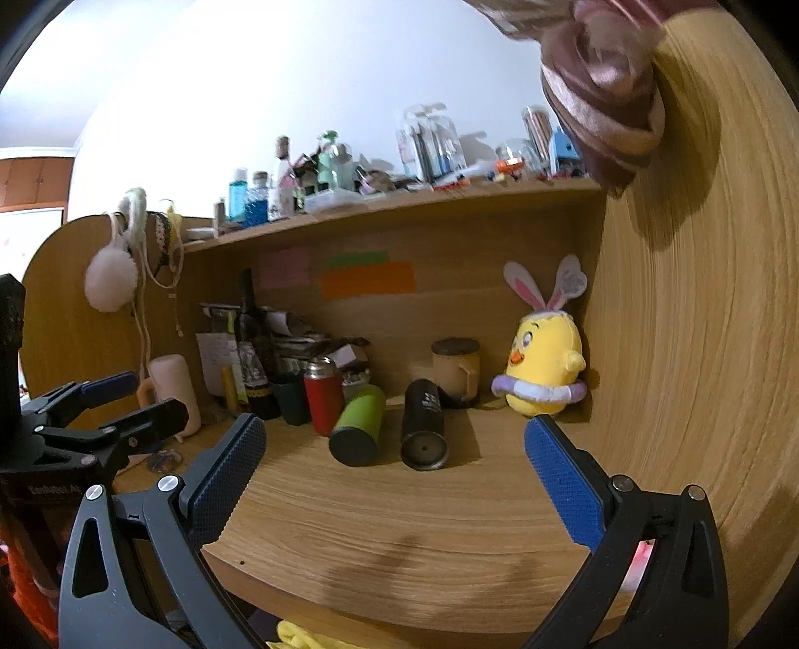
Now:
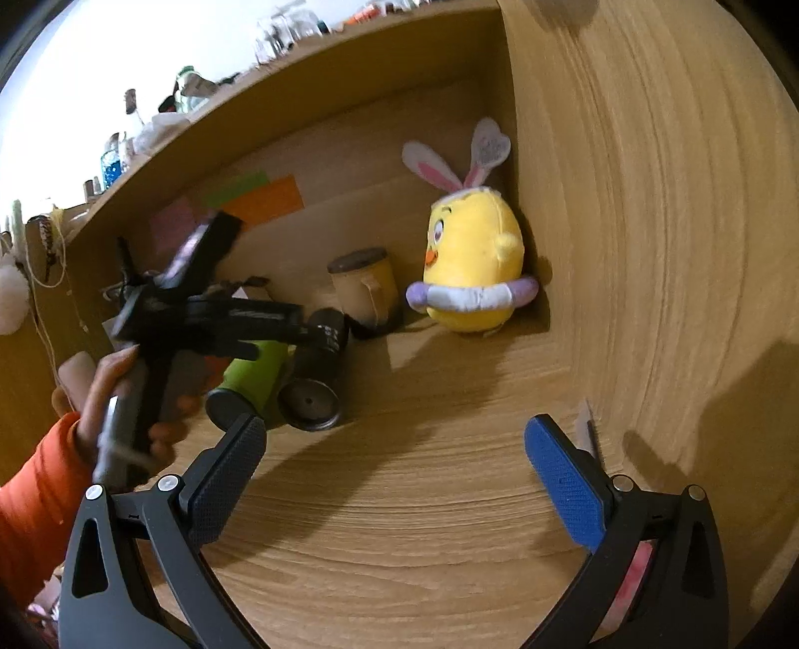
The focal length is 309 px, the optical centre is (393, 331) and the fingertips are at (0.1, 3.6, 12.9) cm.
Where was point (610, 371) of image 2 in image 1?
[628, 454]
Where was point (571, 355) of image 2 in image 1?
[603, 439]
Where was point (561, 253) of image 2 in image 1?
[609, 370]
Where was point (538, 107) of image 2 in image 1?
[615, 268]
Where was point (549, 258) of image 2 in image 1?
[599, 371]
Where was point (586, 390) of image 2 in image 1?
[611, 462]
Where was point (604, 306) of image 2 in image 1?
[631, 408]
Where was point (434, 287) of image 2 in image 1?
[520, 381]
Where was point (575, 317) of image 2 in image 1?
[611, 415]
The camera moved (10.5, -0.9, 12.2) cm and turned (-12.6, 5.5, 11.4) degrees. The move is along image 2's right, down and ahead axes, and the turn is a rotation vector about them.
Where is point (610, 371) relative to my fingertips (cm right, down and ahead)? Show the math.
In image 1: (628, 454)
Lens distortion: too large to triangulate
Depth by eye ~ 17.9 cm
Right of the camera ~ 15.5 cm
Down from the camera ~ 2.8 cm
From the fingertips = (right, down, depth) - fingertips = (15.5, 2.8, 17.9) - (0.1, 3.6, 12.9) = (15.4, -0.8, 5.0) cm
Between the fingers? no
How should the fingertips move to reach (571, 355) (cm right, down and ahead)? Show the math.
In image 1: (603, 439)
Lens distortion: too large to triangulate
Depth by eye ~ 26.6 cm
Right of the camera ~ 17.5 cm
Down from the camera ~ 2.4 cm
From the fingertips = (right, down, depth) - fingertips = (17.5, 2.4, 26.6) - (0.1, 3.6, 12.9) = (17.4, -1.2, 13.7) cm
Between the fingers? no
